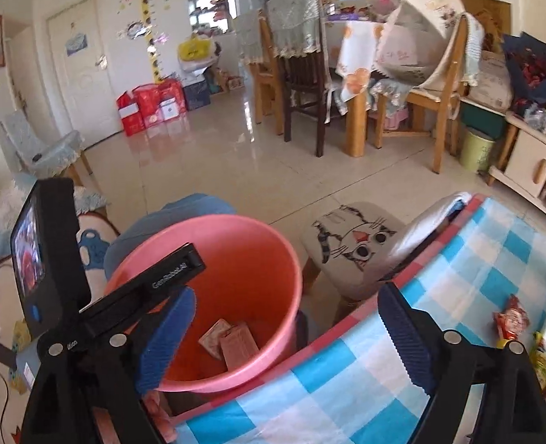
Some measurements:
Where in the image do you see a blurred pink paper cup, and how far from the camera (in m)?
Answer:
I'd need a view that shows the blurred pink paper cup, and this one doesn't.
Calculate the distance from the spot at (430, 121) to the blue-and-white checked tablecloth located at (328, 398).
Answer:
That's roughly 1.94 m.
Distance of the cat-face cushion located at (352, 243) from the lens?
Answer:
Looks like 0.57 m.
Check which of the spot at (195, 113) and the spot at (337, 184) is farther from the camera.
Answer:
The spot at (195, 113) is deeper.
